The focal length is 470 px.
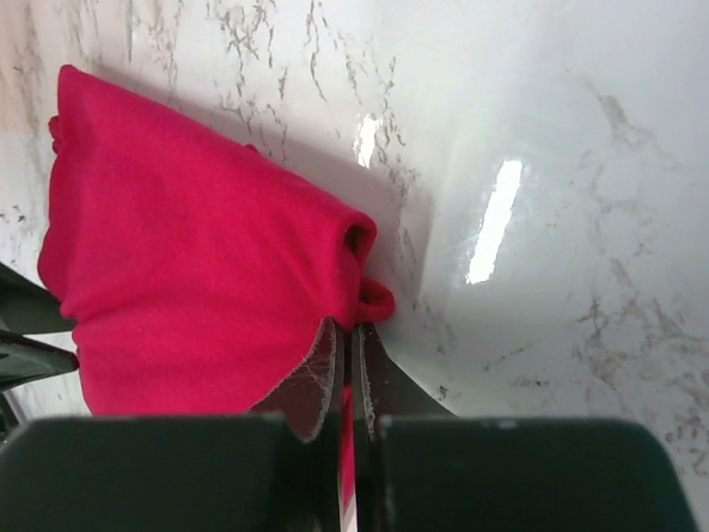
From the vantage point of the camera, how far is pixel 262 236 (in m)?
0.160

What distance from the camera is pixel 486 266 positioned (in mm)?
120

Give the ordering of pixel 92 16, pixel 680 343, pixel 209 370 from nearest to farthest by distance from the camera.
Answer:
pixel 680 343
pixel 209 370
pixel 92 16

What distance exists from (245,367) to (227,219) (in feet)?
0.185

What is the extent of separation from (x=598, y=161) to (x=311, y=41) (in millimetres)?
95

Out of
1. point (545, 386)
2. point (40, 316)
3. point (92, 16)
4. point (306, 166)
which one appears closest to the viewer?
point (545, 386)

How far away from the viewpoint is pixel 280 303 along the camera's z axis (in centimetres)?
16.0

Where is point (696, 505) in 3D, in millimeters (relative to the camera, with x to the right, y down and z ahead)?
(73, 51, 98)

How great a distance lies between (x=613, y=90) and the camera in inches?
3.70

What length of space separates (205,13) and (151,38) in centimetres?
4.6

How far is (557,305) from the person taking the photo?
110 millimetres

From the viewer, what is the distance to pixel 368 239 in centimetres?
13.6

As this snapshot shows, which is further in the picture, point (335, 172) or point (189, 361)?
point (189, 361)

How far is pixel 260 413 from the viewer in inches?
3.02

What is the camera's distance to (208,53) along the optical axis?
0.604 feet

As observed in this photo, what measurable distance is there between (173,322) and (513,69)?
165mm

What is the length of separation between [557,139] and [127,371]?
223 millimetres

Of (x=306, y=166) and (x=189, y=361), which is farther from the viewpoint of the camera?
(x=189, y=361)

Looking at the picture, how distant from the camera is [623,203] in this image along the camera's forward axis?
0.097 m

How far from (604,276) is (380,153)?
0.224 ft

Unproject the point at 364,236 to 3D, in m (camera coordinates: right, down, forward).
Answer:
(0.003, -0.009, 0.136)

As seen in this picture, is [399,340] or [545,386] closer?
[545,386]

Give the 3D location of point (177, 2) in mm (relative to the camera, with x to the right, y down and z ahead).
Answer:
(-73, -109, 192)
